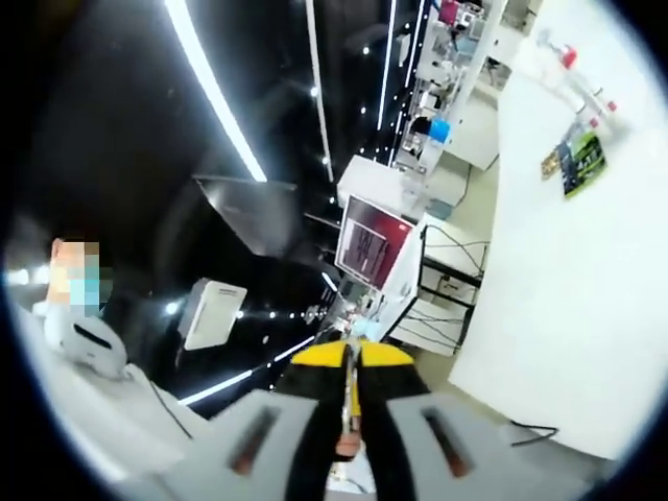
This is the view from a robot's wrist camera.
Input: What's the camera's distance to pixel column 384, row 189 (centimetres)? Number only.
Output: 460.3
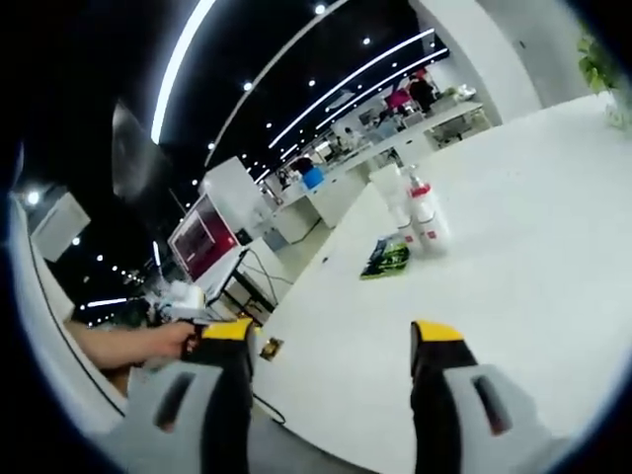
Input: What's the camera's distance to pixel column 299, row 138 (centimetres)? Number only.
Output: 505.6
